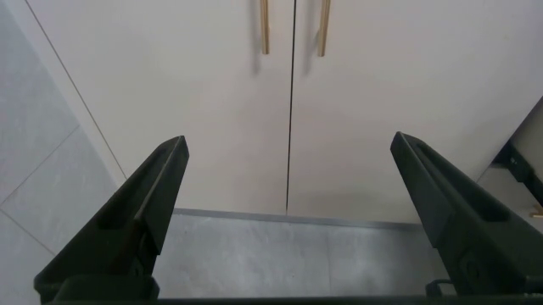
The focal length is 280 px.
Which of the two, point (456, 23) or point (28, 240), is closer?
point (456, 23)

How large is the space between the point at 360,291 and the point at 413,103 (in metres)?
0.520

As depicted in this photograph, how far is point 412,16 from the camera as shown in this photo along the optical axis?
1.260 ft

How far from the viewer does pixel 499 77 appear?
0.439 m

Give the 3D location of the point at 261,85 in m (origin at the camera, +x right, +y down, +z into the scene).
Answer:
(-0.017, -0.123, 0.478)

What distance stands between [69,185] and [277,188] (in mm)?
442

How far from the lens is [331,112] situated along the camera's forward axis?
0.510m

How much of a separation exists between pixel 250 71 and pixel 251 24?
0.250 ft

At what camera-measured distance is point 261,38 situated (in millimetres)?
420

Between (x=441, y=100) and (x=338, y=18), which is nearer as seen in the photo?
(x=338, y=18)

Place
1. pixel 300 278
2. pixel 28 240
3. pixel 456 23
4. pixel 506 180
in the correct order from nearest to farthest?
pixel 456 23, pixel 28 240, pixel 506 180, pixel 300 278

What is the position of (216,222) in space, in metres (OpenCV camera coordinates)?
(-0.179, 0.218, 0.896)

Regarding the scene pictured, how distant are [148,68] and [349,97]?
349mm

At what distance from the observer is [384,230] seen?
2.846 feet

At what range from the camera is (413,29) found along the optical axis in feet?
1.298

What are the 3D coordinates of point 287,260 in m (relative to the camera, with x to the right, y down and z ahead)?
(0.045, 0.307, 0.803)

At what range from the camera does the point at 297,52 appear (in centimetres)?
43.4

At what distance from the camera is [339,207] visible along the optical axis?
28.63 inches

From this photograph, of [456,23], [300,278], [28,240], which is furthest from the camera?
[300,278]

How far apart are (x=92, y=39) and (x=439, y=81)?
568mm

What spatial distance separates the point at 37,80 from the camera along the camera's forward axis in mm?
465

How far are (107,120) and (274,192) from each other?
403 mm

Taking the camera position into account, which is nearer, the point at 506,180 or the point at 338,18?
the point at 338,18
